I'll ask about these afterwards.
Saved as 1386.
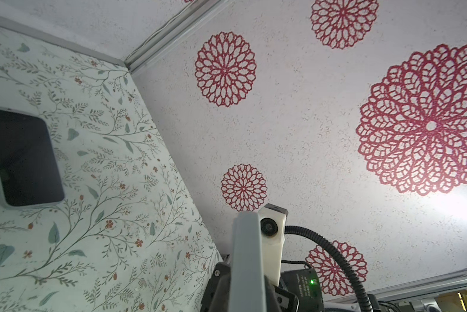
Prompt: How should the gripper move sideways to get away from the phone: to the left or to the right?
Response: right

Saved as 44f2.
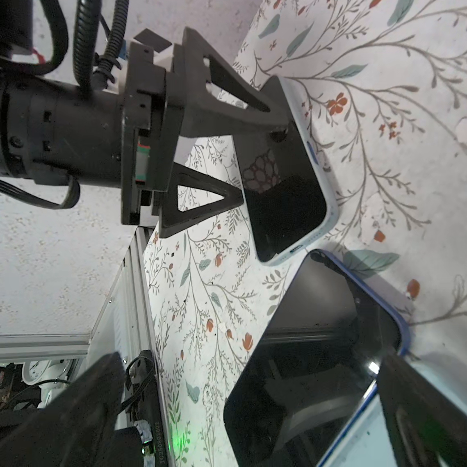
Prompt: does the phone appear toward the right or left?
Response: right

